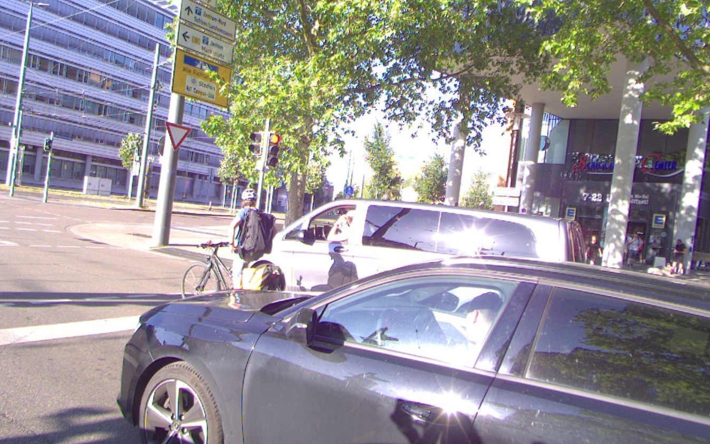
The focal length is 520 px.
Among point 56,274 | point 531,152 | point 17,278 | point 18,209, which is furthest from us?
point 531,152

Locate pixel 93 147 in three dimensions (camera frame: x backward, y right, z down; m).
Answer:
(-62.77, -32.22, -8.82)

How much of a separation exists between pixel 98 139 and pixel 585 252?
6704 cm

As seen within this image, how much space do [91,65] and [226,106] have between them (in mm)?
55571

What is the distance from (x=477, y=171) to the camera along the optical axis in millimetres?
54106

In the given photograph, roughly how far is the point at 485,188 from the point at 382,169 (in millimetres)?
20071

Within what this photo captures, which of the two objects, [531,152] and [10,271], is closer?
[10,271]

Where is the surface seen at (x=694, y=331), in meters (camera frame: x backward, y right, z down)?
(-1.92, 1.21, 0.37)

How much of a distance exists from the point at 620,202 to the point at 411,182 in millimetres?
24692

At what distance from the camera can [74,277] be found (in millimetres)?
8553

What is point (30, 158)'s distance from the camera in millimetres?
57951

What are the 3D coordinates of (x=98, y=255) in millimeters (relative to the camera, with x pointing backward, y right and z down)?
(-11358, -5720, 727)

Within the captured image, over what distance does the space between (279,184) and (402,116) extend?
5.31 metres

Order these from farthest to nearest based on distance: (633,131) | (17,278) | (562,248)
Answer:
(633,131), (17,278), (562,248)

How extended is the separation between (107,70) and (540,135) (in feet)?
173

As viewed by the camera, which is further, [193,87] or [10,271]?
[193,87]

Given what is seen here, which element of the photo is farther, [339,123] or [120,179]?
[120,179]

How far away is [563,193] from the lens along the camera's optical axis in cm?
3607

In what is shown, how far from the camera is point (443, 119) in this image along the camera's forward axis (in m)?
19.0

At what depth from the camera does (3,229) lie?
551 inches

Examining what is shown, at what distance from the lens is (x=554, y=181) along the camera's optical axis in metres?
39.3

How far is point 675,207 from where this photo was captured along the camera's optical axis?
3091 centimetres

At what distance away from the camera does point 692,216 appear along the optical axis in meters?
28.0
